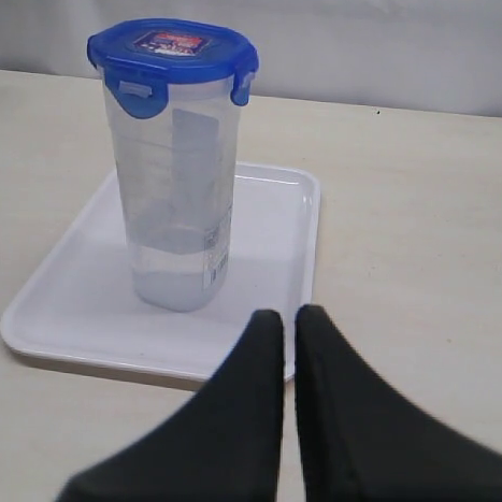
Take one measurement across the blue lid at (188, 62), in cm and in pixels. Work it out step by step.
Actual size ≈ 8.1 cm
Opposite edges: (104, 74), (256, 53)
Apparent size = √((256 − 104)² + (74 − 53)²) = 153 px
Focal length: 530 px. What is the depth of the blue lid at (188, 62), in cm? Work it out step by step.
Depth = focal length × actual size ÷ apparent size = 530 × 8.1 ÷ 153 = 28.1 cm
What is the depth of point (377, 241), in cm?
47.1
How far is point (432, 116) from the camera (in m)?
0.717
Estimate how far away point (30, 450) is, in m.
0.288
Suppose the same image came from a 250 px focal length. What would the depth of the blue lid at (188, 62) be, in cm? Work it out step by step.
Depth = focal length × actual size ÷ apparent size = 250 × 8.1 ÷ 153 = 13.2 cm
